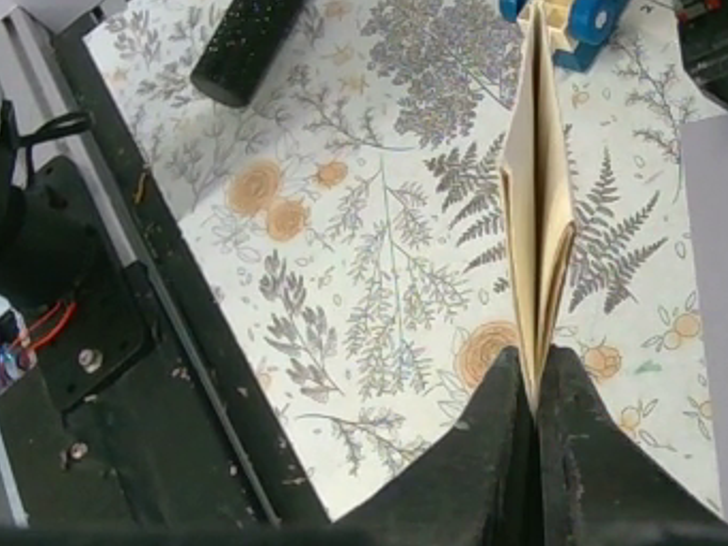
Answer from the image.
**Question:** Of the two, the spot at pixel <432, 342> and the spot at pixel <1, 291>, which is closest to the camera?
**Answer:** the spot at pixel <432, 342>

**Question:** Quick one: depth of the spot at pixel <571, 22>?
**Answer:** 50.2 cm

**Question:** What distance is the spot at pixel <156, 150> from the camera at?
**Answer:** 66.9 cm

**Question:** Along the viewing direction, how far away is the spot at pixel <287, 423>?
**Answer:** 51.2 cm

**Question:** need distance the spot at pixel <571, 22> to the spot at pixel <645, 323>
**Answer:** 18.0 cm

**Question:** is the spot at pixel <645, 323> closer than 25 cm to the camera
(Y/N)
**Answer:** N

**Question:** Give me the range from the camera to the spot at pixel <662, 75>.
**Answer:** 49.0 cm

